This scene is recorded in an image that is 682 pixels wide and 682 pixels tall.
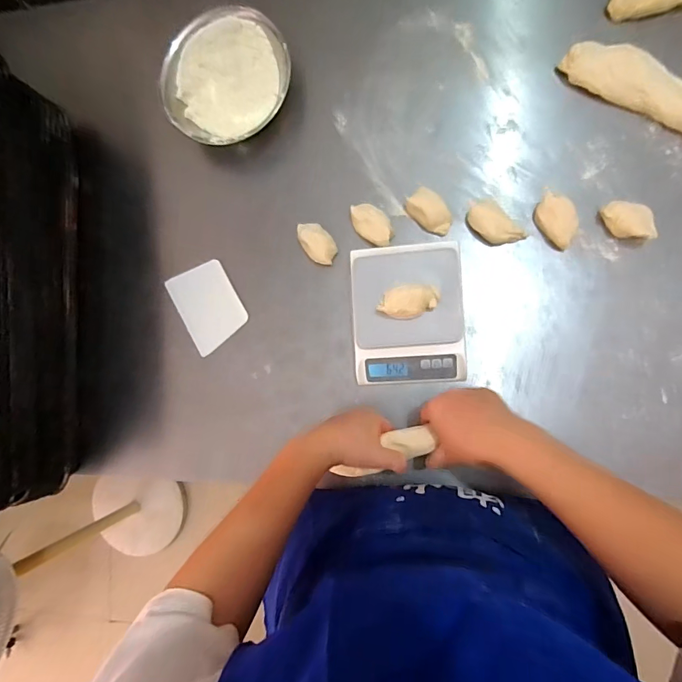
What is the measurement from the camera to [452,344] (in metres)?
0.549

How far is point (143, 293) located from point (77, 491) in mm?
1542

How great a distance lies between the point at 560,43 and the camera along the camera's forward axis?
0.576 metres

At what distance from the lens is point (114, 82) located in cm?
73.6

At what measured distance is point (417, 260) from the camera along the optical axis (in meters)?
0.553

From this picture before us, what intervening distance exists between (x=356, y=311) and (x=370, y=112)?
295 millimetres

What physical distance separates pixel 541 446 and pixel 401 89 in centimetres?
51.8

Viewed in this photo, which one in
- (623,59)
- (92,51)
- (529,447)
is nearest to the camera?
(529,447)

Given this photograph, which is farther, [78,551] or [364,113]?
[78,551]

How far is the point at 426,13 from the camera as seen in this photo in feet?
1.979

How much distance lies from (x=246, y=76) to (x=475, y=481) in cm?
65.5

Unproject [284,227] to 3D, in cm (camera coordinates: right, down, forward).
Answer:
(-8.2, -16.5, 60.8)

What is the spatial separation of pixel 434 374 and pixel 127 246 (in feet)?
1.778

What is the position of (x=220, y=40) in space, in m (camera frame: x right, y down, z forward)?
(-0.171, -0.424, 0.597)

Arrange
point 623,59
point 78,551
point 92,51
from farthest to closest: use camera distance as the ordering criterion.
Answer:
point 78,551
point 92,51
point 623,59

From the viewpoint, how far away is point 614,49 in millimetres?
520

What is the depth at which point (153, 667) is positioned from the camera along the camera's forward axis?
27.4 cm

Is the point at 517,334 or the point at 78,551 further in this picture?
the point at 78,551

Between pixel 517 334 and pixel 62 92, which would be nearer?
pixel 517 334

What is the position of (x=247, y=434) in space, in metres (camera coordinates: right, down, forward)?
(-0.140, 0.141, 0.612)

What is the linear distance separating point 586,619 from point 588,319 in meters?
0.354

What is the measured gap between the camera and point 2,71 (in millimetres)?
539

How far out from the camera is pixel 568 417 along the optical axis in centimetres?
54.0
